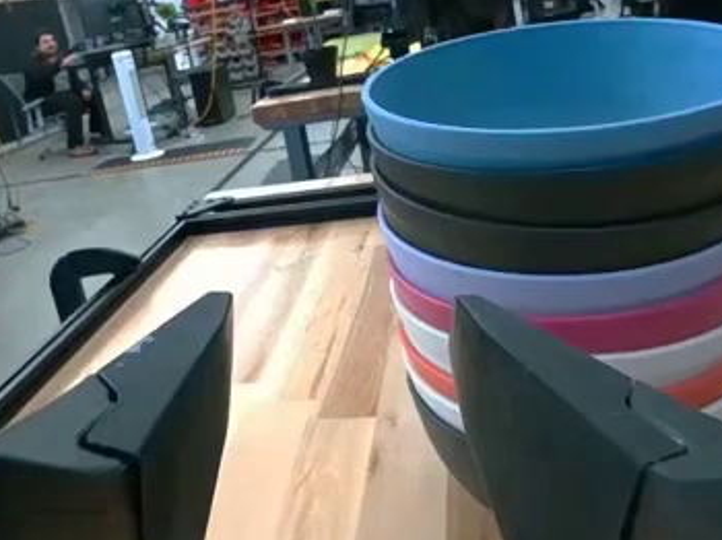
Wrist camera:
Question: need to line the fingers up with the blue bowl at [574, 87], which way, left or right?
Answer: right

Question: The blue bowl at [574, 87]: still ahead of the fingertips after they advance 41 centimeters in the direction they face? (Y/N)
Answer: N

